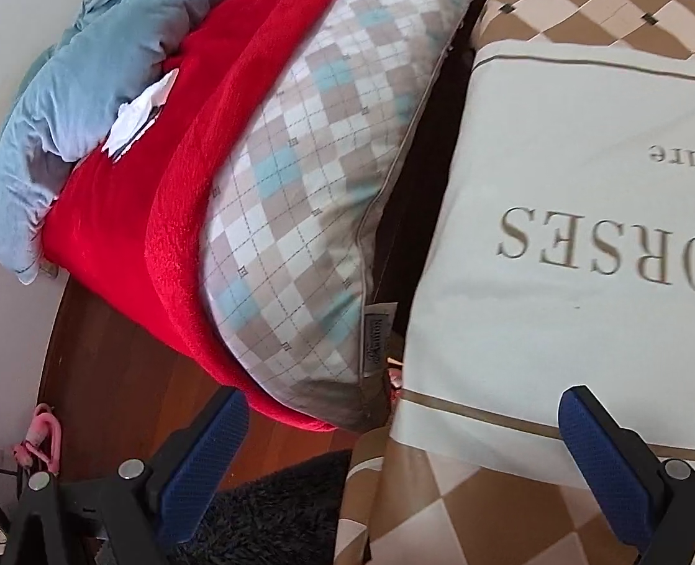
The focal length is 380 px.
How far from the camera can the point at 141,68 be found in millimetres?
356

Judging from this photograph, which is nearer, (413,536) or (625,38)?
(413,536)

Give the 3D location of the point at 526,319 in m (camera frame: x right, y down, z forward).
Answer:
(0.078, 0.017, 0.153)

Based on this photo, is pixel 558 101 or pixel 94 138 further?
pixel 94 138

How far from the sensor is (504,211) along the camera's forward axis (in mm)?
176

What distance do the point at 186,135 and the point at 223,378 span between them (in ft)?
0.596

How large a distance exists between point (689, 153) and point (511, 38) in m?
0.153

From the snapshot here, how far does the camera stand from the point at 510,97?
199 millimetres

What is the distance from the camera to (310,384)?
0.261 m

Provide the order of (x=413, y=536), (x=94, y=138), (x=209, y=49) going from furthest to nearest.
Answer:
(x=94, y=138), (x=209, y=49), (x=413, y=536)

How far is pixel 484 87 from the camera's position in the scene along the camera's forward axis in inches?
8.35

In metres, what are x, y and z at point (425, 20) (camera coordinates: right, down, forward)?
(0.063, -0.242, 0.285)

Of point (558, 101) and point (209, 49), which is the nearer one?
point (558, 101)

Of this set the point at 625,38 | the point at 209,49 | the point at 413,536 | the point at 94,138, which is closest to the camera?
the point at 413,536

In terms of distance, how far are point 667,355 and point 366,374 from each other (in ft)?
0.624

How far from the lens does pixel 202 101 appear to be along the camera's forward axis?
0.258m

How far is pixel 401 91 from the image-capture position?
0.892 feet

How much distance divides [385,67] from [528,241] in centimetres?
19.2

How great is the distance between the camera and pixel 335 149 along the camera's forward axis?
24.8cm

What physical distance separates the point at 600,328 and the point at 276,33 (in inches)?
12.32

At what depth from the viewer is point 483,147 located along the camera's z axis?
0.195 metres

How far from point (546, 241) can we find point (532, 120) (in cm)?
8.1

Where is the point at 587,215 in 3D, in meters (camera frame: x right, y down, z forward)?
(0.114, -0.032, 0.155)
